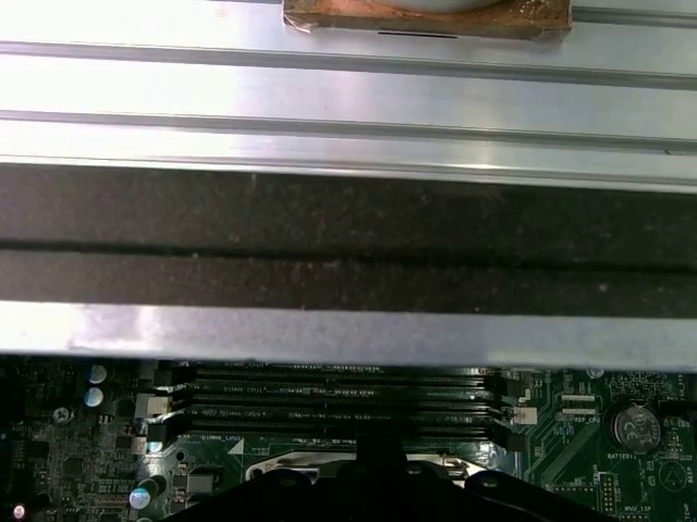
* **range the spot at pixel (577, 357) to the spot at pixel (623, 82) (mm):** 266
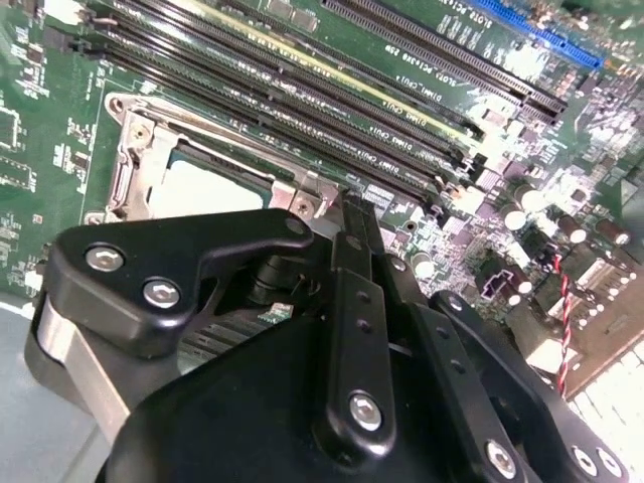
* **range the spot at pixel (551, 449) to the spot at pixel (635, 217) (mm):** 118
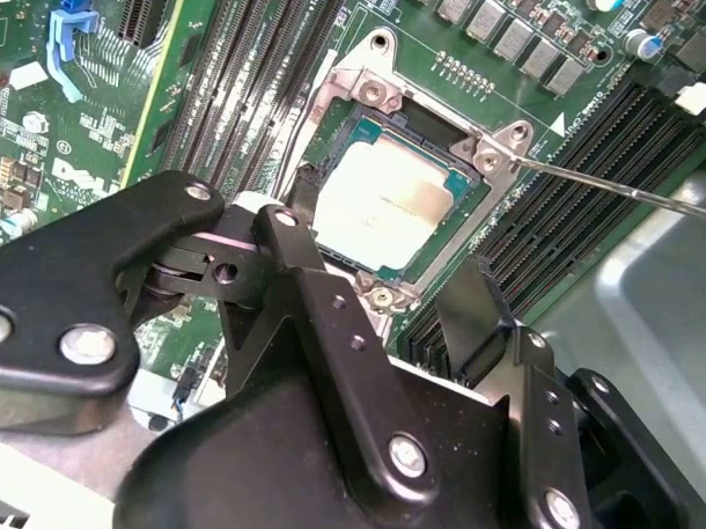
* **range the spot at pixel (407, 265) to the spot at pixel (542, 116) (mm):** 73
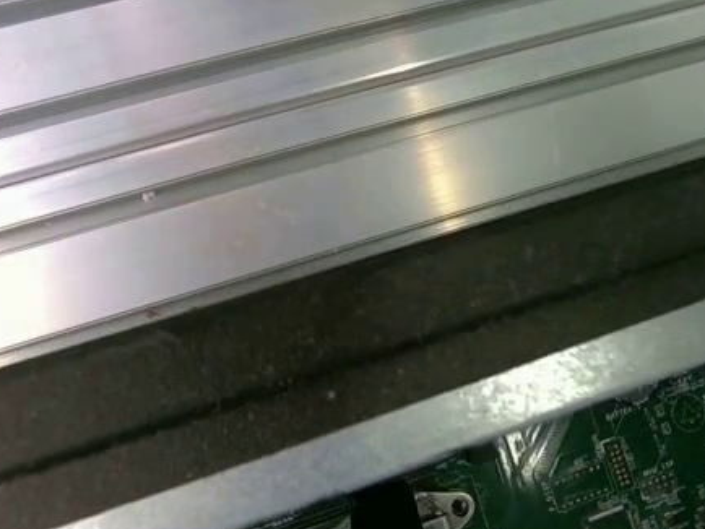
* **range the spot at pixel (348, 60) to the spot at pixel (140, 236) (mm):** 100
